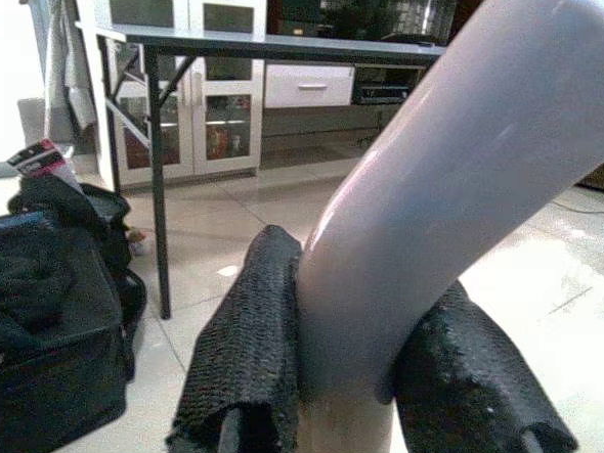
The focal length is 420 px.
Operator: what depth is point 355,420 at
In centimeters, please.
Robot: 8
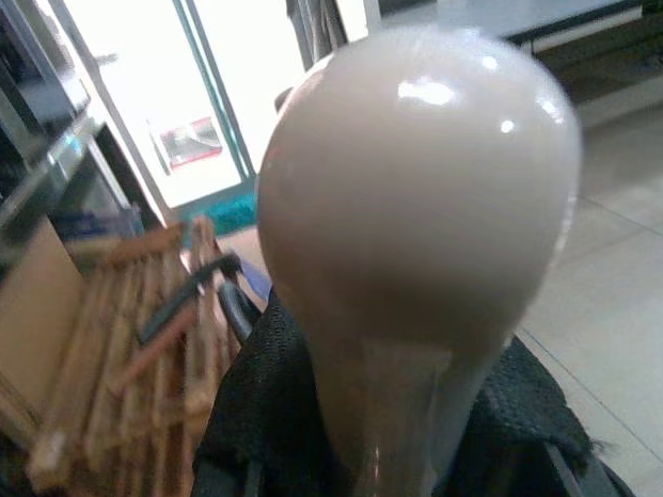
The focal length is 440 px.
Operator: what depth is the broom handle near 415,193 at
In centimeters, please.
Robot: 5
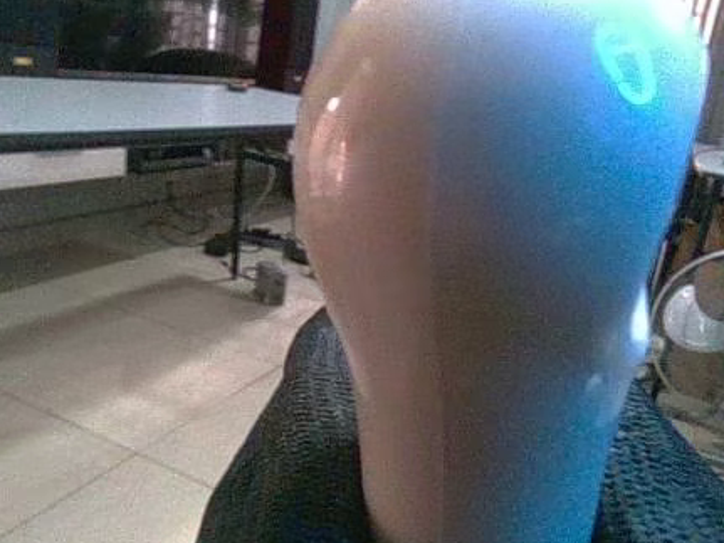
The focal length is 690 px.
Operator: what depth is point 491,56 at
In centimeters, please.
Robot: 5
